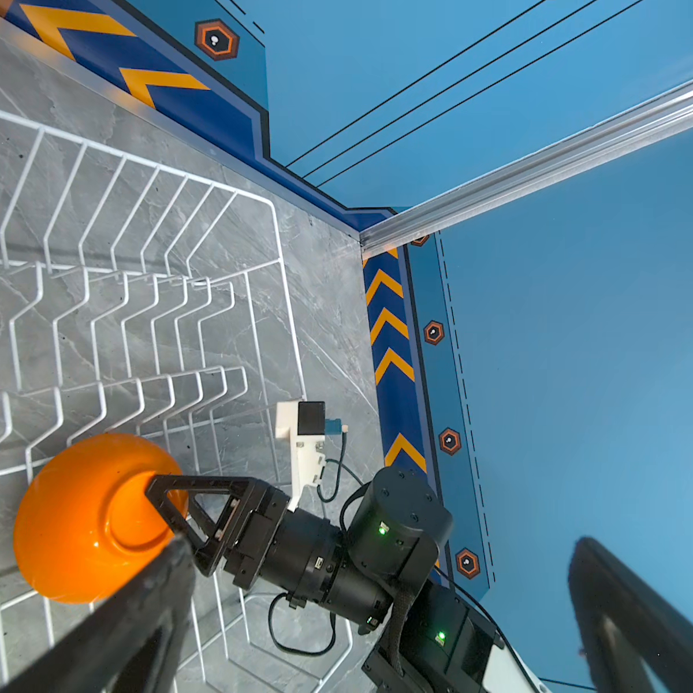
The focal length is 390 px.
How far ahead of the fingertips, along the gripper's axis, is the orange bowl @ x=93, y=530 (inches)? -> Looks like 4.9 inches.
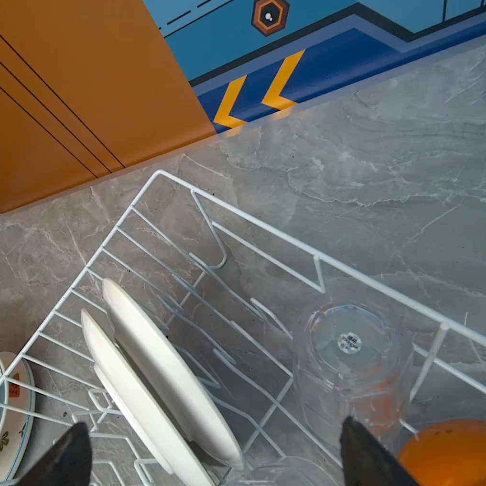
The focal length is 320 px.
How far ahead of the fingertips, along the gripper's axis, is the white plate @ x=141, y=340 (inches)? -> Looks like 4.1 inches.
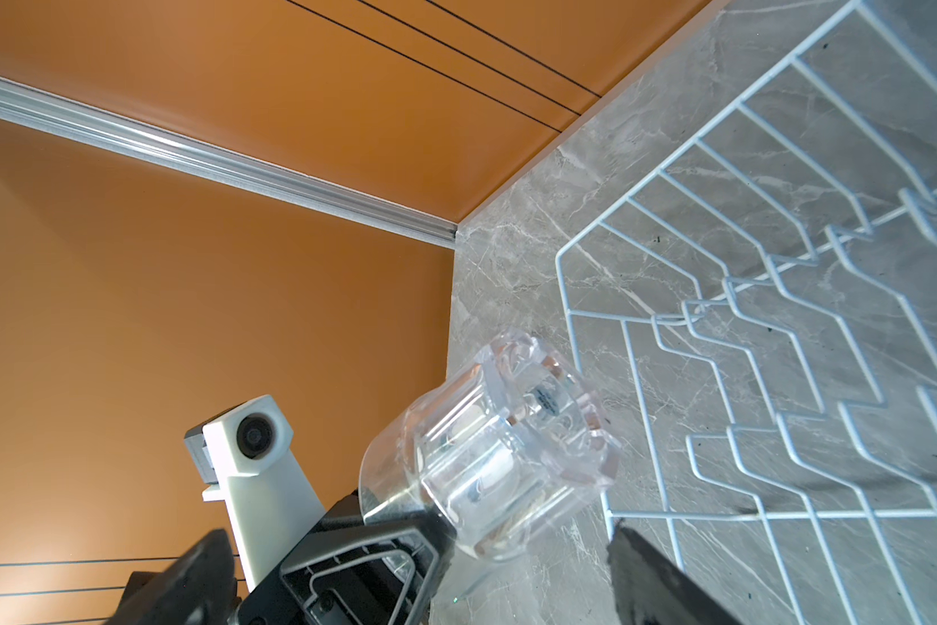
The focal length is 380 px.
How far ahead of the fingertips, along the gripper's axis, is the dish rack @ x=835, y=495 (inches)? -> Looks like 4.1 inches.
